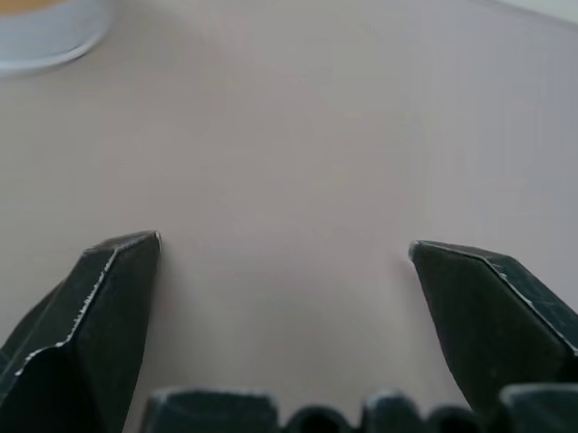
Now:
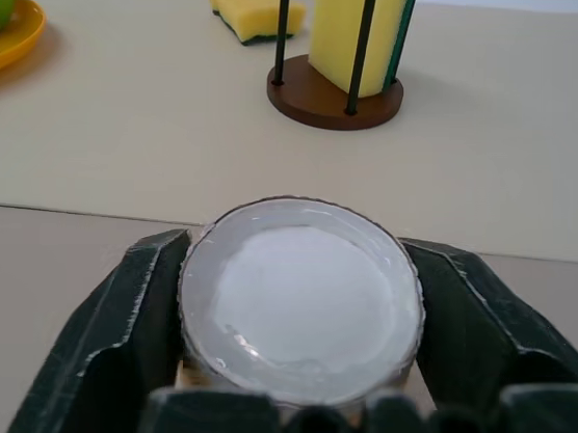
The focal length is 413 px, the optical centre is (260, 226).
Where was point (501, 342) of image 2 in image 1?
on the gripper
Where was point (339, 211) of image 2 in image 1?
out of view
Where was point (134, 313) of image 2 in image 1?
on the gripper
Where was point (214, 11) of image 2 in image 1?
out of view
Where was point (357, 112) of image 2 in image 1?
out of view
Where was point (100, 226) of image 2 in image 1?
out of view
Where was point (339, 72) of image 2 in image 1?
out of view
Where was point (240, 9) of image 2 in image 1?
out of view
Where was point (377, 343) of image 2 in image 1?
out of view
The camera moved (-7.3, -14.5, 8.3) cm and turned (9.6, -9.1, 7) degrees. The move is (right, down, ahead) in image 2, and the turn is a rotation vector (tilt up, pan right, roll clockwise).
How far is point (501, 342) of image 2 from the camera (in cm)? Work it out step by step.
In image 1: it moves with the camera, so can't triangulate
Depth ≈ 6.1 cm
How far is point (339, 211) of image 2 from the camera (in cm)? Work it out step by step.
In image 1: out of view, so can't triangulate
Depth ≈ 8.8 cm
